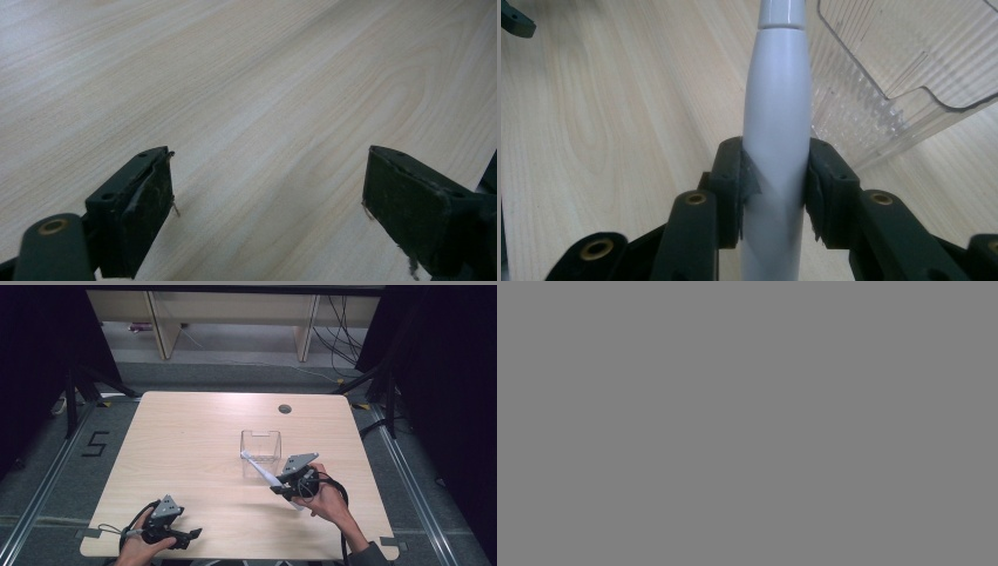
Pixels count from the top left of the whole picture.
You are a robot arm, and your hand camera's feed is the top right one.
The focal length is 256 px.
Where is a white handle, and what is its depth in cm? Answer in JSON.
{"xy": [777, 110], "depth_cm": 8.1}
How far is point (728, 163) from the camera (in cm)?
8.1
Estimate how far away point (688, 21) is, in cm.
24.8
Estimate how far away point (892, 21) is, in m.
0.193
